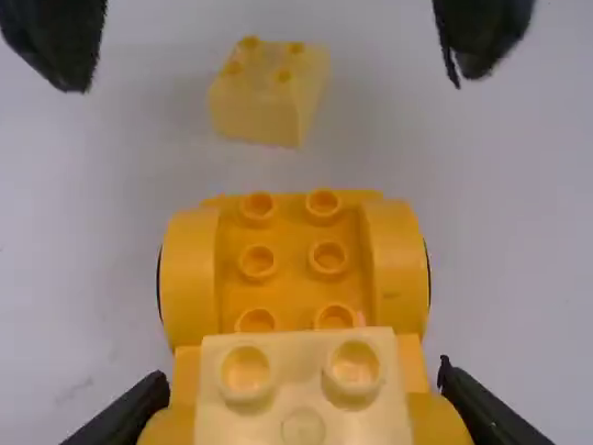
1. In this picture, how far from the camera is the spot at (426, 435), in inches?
2.5
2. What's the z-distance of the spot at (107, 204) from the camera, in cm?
14.3
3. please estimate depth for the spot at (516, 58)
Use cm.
18.6
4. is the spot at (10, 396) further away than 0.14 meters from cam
No
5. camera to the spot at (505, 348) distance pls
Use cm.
10.9
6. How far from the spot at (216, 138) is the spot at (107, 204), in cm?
4.5
